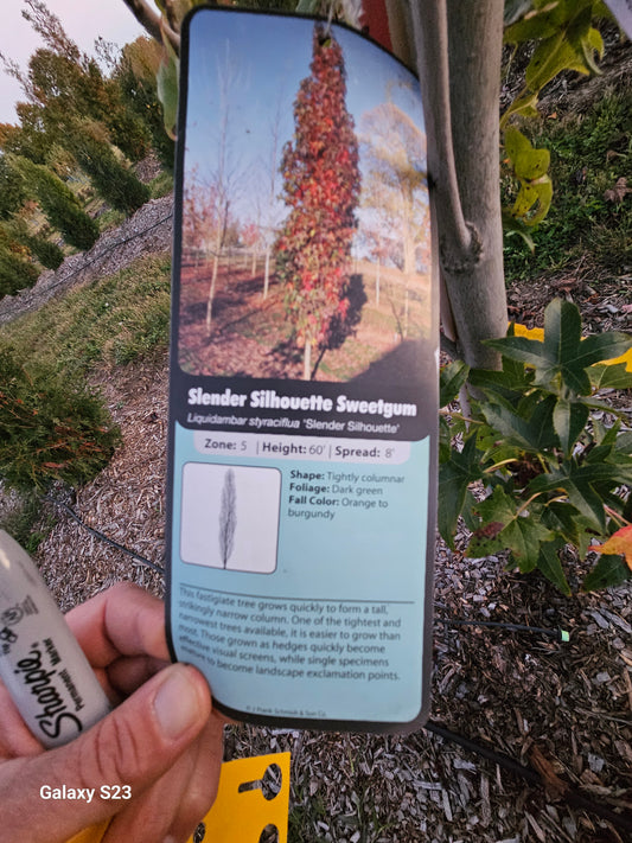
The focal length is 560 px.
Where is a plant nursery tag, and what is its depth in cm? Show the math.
Position in the image: (304, 375)
Edge pixels: (292, 19), (316, 725)
Span in pixels = √((316 - 292)² + (725 - 19)²) = 706 px
Real span ≈ 16.8 cm
Distance from the camera = focal length × real span / span in pixels = 560 × 16.8 / 706 = 13.3 cm
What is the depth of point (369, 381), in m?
0.13
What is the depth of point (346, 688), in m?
0.14
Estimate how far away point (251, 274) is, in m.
0.13
